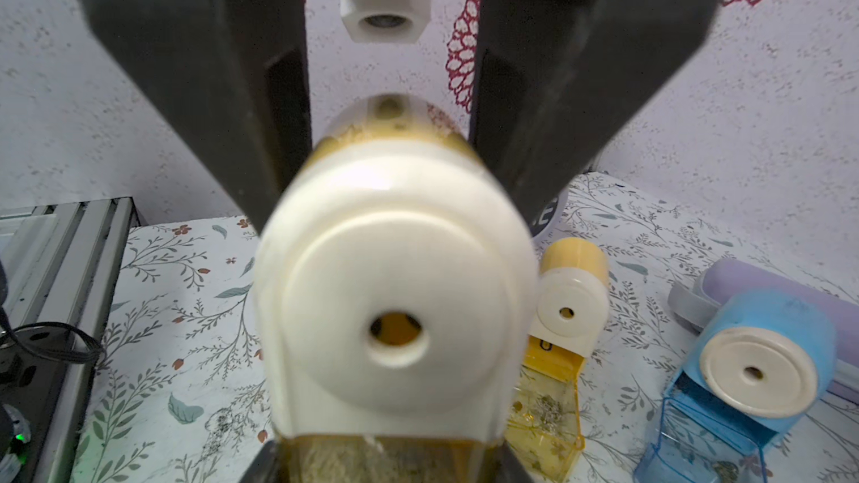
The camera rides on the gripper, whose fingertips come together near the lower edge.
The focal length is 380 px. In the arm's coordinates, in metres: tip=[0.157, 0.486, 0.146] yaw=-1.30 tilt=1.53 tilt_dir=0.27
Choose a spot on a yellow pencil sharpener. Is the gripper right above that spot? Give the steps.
Yellow pencil sharpener: at (546, 440)
Going straight down, the gripper lands at: (387, 465)
Offset right in the picture: about 0.106 m
Offset up in the picture: about 0.097 m
Picture right, in the arm's axes = (cos(yaw), sin(yaw)) = (cos(-1.30), sin(-1.30)) = (0.267, -0.964)
Picture up, in the arm's axes = (-sin(yaw), cos(yaw)) = (0.964, 0.267)
Move = offset right * picture right + offset up * picture up = 0.106 * (0.267, -0.964) + 0.097 * (0.964, 0.267) = (0.122, -0.076) m
Goal = tip + move = (0.157, 0.486) + (0.122, -0.076) = (0.279, 0.410) m
Length of the move = sqrt(0.122^2 + (-0.076)^2) = 0.144 m
Lined up (within 0.02 m)? 0.144 >= 0.02, so no
